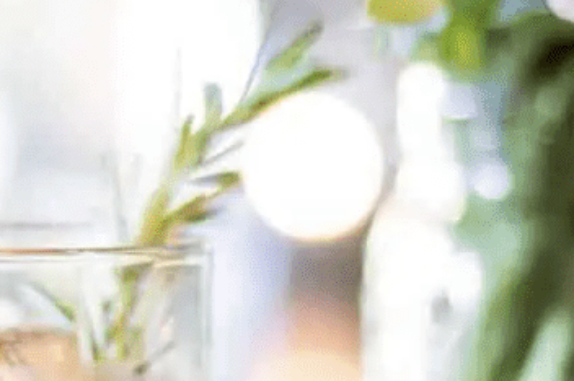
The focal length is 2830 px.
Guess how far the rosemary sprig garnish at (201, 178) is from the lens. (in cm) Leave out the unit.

54.2

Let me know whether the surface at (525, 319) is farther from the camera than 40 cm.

Yes.

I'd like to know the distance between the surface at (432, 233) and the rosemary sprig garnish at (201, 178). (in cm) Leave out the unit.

11.4

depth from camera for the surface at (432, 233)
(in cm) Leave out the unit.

64.3

